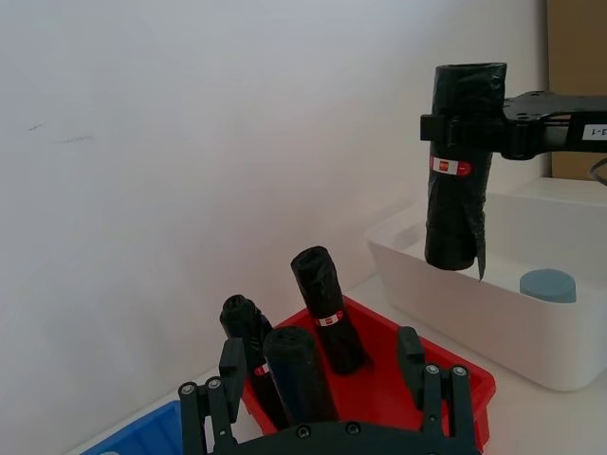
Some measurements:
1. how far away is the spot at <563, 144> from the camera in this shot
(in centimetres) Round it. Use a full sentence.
The distance from the camera to the spot at <563, 144> is 23 cm.
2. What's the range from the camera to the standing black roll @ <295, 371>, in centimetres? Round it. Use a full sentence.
In this image, the depth of the standing black roll @ <295, 371> is roughly 28 cm.
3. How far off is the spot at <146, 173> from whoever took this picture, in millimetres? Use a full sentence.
The distance from the camera to the spot at <146, 173> is 457 mm.
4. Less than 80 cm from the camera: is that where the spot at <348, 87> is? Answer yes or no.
Yes
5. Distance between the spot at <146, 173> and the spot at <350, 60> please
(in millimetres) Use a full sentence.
A straight line from the spot at <146, 173> to the spot at <350, 60> would be 338 mm long.
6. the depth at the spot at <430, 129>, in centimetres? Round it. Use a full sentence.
The camera sees the spot at <430, 129> at a depth of 27 cm.
